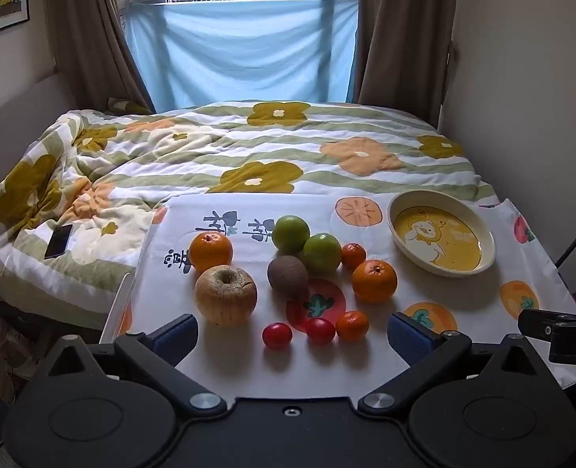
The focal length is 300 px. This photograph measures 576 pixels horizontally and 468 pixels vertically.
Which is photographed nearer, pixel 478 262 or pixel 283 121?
pixel 478 262

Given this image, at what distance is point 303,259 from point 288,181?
0.50 m

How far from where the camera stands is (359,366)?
30.4cm

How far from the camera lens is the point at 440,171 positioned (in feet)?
3.09

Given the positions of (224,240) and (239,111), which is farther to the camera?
(239,111)

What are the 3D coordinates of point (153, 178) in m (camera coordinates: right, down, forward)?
(-0.460, -0.194, 0.926)

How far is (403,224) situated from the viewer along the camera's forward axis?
46.9cm

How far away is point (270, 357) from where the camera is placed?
31.3 cm

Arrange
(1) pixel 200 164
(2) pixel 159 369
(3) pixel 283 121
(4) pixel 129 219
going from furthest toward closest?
(3) pixel 283 121
(1) pixel 200 164
(4) pixel 129 219
(2) pixel 159 369

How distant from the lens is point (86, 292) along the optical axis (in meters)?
0.60

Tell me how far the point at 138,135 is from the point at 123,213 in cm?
48.1

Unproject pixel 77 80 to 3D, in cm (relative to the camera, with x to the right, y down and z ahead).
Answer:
(-122.7, -92.2, 121.9)

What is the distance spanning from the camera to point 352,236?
457 mm

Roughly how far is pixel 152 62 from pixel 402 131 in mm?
1417

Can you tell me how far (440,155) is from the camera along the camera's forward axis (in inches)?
40.18

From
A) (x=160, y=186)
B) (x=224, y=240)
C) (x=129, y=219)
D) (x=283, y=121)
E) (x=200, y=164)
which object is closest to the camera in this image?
(x=224, y=240)

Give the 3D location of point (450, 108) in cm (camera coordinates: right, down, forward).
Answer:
(86.9, -68.8, 130.8)

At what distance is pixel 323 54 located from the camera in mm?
1444

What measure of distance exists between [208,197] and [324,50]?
1374 mm

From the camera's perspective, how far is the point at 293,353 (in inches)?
12.45

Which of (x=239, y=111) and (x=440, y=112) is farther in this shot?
(x=440, y=112)

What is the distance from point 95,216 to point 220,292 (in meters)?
0.74

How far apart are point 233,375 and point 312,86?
1.65 m
